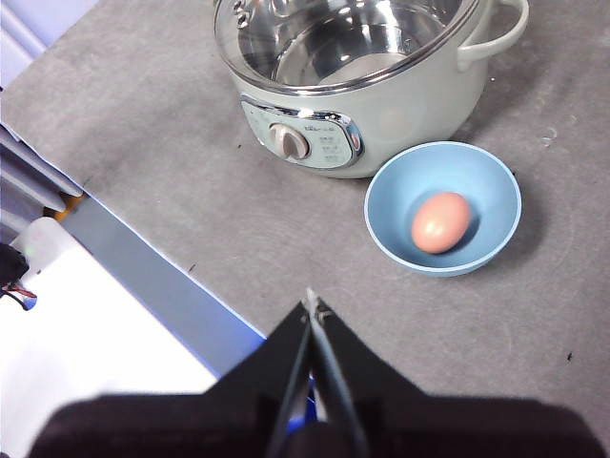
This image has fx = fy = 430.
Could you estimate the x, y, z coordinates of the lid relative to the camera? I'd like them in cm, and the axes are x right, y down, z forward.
-2.2, -20.0, 47.7
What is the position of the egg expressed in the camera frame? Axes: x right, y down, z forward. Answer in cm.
10.7, -0.7, 35.7
